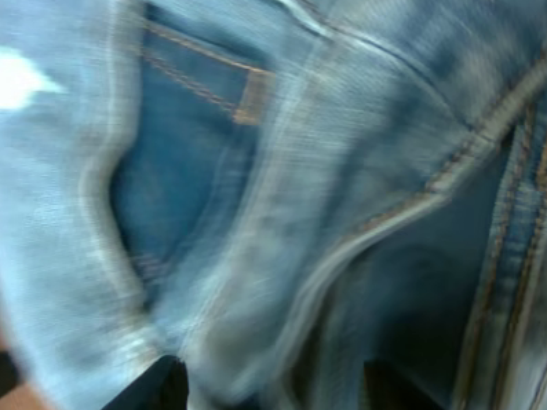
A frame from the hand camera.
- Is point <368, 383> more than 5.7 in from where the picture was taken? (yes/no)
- no
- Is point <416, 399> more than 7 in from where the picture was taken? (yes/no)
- no
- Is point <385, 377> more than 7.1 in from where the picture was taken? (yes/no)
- no
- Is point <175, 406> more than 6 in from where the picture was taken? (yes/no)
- no
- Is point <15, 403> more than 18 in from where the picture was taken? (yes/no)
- no
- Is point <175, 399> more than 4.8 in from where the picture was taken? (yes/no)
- no
